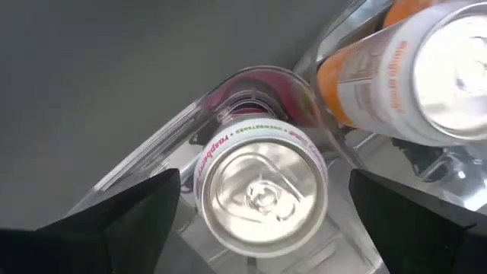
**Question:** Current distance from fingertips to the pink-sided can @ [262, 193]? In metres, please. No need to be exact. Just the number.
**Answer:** 0.01

